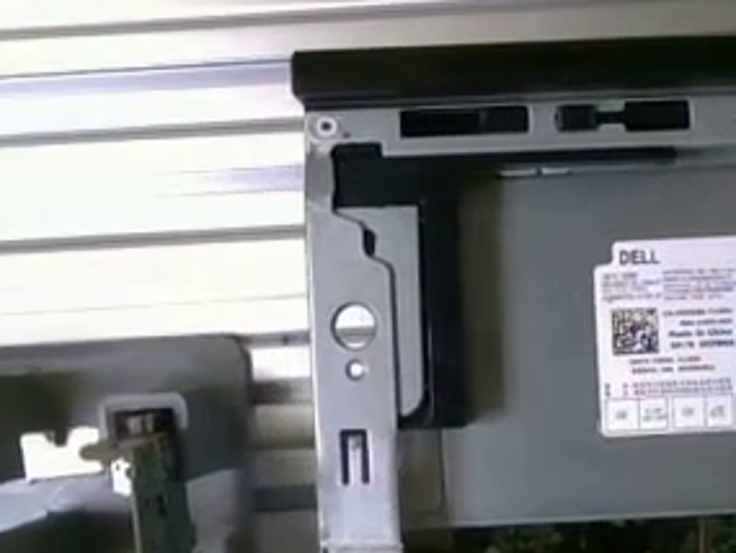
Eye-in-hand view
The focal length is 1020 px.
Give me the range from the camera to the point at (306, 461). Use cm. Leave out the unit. 38.1
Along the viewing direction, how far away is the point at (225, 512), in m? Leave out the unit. 0.382
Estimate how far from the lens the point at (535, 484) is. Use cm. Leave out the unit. 21.8
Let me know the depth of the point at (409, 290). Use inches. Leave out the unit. 8.3
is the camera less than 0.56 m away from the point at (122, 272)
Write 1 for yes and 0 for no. 1
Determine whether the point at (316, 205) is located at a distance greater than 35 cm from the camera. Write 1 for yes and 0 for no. 0
